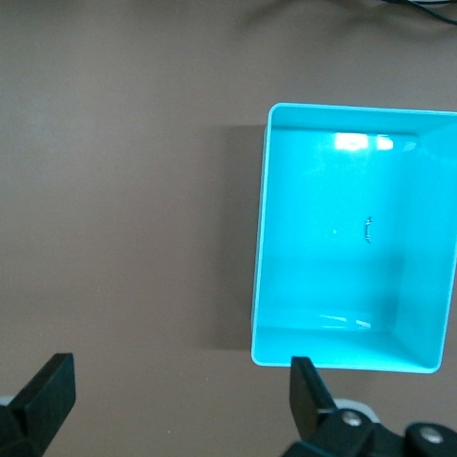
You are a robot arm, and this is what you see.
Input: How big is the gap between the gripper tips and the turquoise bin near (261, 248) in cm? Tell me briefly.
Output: The gap from the gripper tips to the turquoise bin near (261, 248) is around 29.2 cm.
